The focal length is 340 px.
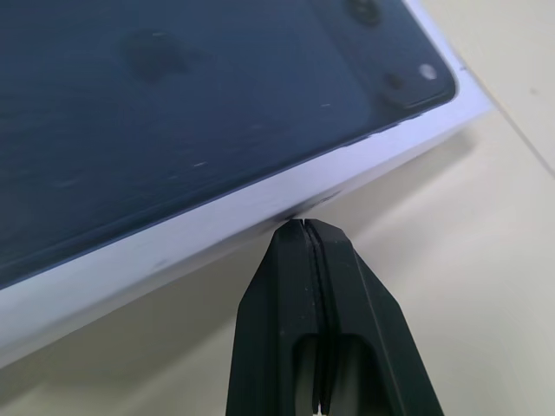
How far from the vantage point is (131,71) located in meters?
0.083

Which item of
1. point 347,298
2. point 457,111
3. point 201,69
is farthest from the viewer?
point 457,111

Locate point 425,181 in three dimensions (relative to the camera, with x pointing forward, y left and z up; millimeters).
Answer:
(157, -70, 12)

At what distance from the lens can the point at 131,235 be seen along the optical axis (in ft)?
0.232

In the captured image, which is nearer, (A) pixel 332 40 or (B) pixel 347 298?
(B) pixel 347 298

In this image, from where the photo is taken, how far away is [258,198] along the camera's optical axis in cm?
8.2

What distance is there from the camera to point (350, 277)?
68mm

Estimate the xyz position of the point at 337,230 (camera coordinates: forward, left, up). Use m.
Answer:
(0.080, -0.015, -0.005)

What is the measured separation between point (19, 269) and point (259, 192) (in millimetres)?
51

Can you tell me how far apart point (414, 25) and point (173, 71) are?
0.317 feet

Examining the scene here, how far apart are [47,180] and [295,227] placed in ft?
0.177

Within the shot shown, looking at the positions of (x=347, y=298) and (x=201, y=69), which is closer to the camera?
(x=347, y=298)

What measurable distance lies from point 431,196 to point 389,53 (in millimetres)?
69

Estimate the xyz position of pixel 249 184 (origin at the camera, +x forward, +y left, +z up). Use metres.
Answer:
(0.083, 0.006, 0.006)

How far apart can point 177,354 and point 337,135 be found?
0.074 metres

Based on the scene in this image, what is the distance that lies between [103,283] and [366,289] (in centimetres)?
5.2

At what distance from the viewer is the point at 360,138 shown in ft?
0.327

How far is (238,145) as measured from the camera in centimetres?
8.6

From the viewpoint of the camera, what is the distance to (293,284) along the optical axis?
6.7 centimetres

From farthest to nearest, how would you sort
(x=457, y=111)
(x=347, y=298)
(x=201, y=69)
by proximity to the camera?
(x=457, y=111) > (x=201, y=69) > (x=347, y=298)

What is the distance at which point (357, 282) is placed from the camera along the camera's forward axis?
2.66 inches

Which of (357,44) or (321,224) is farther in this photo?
(357,44)

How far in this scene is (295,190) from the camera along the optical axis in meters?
0.087
